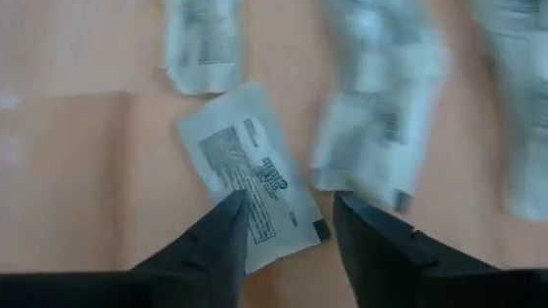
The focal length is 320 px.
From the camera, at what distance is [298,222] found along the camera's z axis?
10.0cm

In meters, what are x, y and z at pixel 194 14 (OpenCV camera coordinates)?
(-0.029, -0.051, 0.114)

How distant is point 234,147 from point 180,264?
0.168 feet

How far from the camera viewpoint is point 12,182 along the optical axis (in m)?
0.115

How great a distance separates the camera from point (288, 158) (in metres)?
0.104

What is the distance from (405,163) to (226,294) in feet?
0.210

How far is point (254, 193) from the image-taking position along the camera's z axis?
10.3 cm

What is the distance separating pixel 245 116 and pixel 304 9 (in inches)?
1.70

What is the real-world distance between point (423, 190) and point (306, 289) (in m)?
0.047

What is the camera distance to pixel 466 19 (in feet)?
0.341

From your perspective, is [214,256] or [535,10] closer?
[214,256]

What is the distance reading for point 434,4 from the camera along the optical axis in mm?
106

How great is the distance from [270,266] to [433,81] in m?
0.077

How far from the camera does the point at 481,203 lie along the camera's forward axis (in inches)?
3.81

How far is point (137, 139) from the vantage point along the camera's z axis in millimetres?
111

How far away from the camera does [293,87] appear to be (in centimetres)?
10.7

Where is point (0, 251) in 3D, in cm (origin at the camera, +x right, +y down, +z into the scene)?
(-9.9, 3.5, 11.2)

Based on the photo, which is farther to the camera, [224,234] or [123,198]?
[123,198]

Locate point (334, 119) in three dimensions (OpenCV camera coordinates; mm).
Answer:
(20, -11, 104)

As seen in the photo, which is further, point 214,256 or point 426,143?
point 426,143

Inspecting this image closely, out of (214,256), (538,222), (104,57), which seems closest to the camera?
(214,256)

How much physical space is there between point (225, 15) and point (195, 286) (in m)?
0.094

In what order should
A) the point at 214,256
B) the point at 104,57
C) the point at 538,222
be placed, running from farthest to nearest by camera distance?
the point at 104,57 > the point at 538,222 > the point at 214,256
